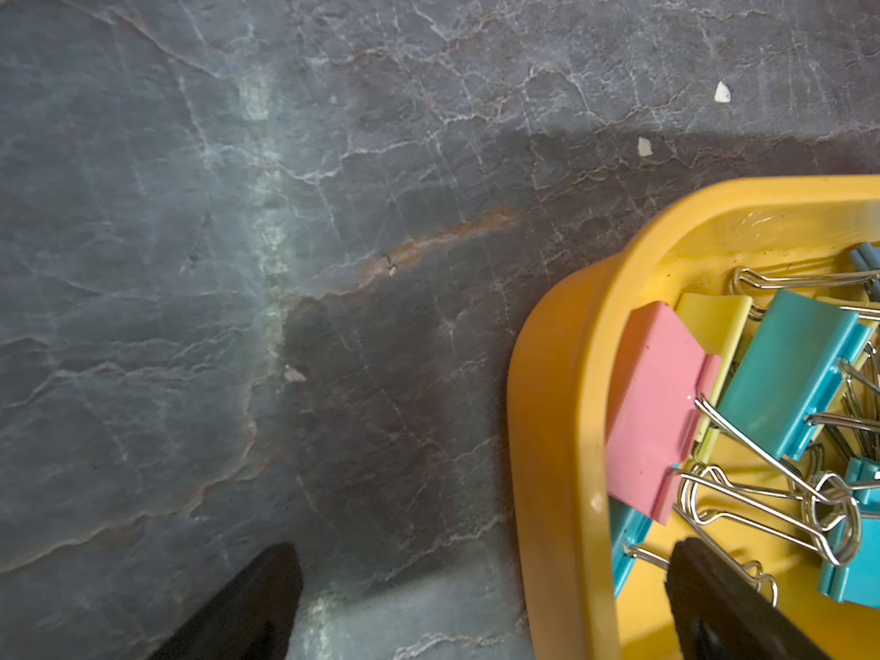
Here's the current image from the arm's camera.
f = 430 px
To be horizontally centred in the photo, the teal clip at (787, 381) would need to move left.
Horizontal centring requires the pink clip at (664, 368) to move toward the left.
